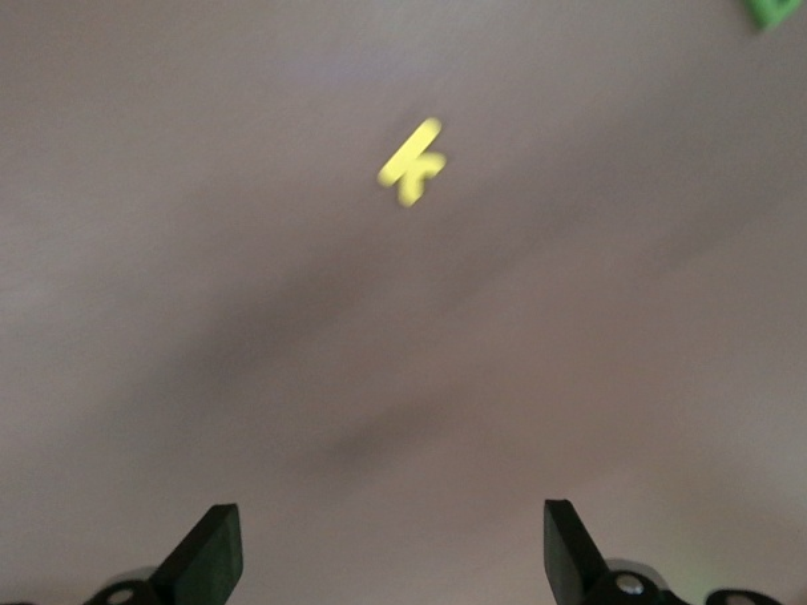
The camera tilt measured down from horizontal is 70 degrees.
